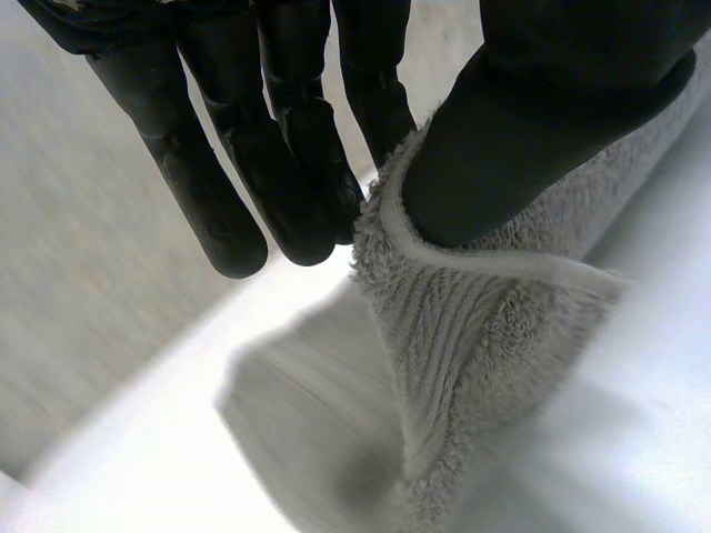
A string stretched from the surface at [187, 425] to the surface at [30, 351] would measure 34.6cm.
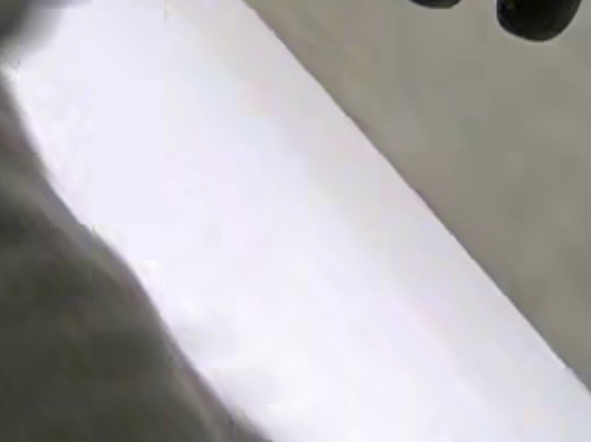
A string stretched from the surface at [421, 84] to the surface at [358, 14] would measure 8.5cm.
